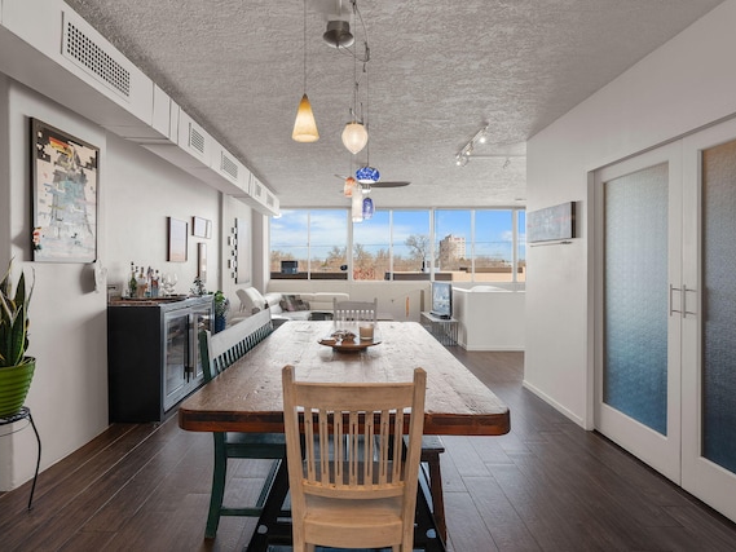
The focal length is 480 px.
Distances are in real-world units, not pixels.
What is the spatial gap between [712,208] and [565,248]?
1509 millimetres

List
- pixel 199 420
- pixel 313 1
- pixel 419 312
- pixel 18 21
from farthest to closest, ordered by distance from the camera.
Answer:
pixel 419 312
pixel 313 1
pixel 18 21
pixel 199 420

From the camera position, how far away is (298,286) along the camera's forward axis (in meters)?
9.66

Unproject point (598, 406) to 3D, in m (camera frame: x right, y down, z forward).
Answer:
(1.75, 0.99, 3.69)

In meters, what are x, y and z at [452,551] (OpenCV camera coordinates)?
(0.36, 1.20, 2.09)

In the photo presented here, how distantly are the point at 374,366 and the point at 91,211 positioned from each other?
239 cm

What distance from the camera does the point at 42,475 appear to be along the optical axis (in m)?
2.74

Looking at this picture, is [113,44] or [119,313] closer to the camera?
[113,44]

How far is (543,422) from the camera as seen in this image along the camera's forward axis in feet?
12.7

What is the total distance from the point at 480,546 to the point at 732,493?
4.30 feet

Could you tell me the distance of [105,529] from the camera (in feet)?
7.17

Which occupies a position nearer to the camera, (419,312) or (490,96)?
(490,96)

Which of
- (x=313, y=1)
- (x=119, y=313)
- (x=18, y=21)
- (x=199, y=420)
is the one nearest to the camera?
(x=199, y=420)

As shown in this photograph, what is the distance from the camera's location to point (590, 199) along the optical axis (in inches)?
147

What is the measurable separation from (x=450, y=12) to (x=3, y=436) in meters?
3.17

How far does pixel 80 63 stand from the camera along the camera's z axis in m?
2.36

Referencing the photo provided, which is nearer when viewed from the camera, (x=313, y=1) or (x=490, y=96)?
(x=313, y=1)

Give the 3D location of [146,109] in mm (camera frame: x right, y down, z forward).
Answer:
(-1483, -1117, 3140)

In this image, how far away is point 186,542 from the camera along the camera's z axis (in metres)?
2.10

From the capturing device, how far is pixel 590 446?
337cm

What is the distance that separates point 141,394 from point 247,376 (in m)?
2.13

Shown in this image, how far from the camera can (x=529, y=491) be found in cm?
266

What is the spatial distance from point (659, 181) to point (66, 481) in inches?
156
